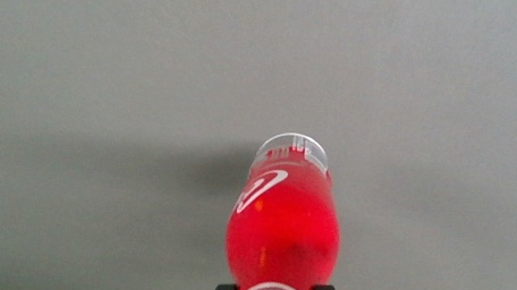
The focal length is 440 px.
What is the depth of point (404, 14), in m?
0.396
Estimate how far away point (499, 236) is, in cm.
46.1
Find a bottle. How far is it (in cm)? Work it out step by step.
Pixel: (282, 236)
Opposite edges: (230, 266), (333, 268)
Apparent size = sqrt((333 - 230)^2 + (268 - 266)^2) = 103 px
Actual size: about 3.8 cm
Distance from the camera = focal length * actual size / apparent size = 440 * 3.8 / 103 = 16.2 cm
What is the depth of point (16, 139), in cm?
42.4
